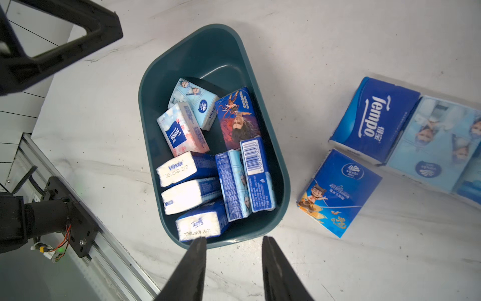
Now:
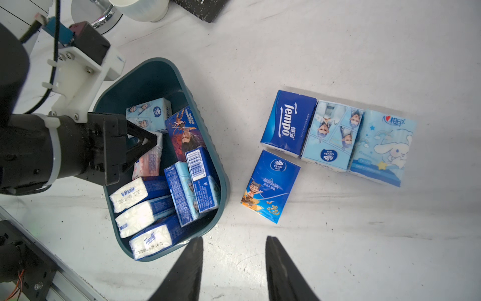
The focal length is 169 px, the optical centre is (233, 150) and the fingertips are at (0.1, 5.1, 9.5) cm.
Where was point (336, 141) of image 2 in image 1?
[443, 154]
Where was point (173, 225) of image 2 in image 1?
[221, 214]
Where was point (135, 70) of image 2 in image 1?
[191, 37]
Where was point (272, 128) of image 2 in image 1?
[350, 125]
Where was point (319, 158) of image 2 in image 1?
[413, 171]
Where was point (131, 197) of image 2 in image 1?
[179, 172]
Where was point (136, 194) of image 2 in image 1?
[184, 169]
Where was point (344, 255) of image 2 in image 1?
[418, 289]
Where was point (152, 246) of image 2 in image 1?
[198, 231]
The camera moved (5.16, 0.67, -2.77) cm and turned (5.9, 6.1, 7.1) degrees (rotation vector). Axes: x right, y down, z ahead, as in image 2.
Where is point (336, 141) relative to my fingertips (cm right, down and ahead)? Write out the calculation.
In image 1: (443, 154)
Lens distortion: small
Without the rotation = (443, 154) rotated by (-5.9, -6.1, -7.1) degrees = (403, 148)
Parallax in x = 403 - 336 = 67 px
Pixels from centre = 403 - 233 = 170 px
Depth = (focal length × move right - pixels from centre × move ahead) / parallax = (169 × 5.16 - 170 × (-2.77)) / 67 = (872.04 - (-470.9)) / 67 = 1342.94 / 67 = 20.0 cm
Right of the camera ≈ 12.3 cm
Down from the camera ≈ -0.9 cm
Offset = (right, down, depth) - fingertips = (12.3, -0.9, 20.0) - (0.1, 5.1, 9.5) = (12.2, -6.0, 10.5) cm
Between the fingers? no
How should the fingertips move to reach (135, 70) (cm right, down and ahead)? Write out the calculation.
In image 1: (191, 37)
Lens distortion: small
Without the rotation = (191, 37) rotated by (-5.9, -6.1, -7.1) degrees = (162, 64)
Parallax in x = 162 - 135 = 27 px
Pixels from centre = 162 - 233 = -71 px
Depth = (focal length × move right - pixels from centre × move ahead) / parallax = (169 × 5.16 - (-71) × (-2.77)) / 27 = (872.04 - 196.67) / 27 = 675.37 / 27 = 25.0 cm
Right of the camera ≈ -14.4 cm
Down from the camera ≈ -11.1 cm
Offset = (right, down, depth) - fingertips = (-14.4, -11.1, 25.0) - (0.1, 5.1, 9.5) = (-14.5, -16.2, 15.5) cm
Between the fingers? no
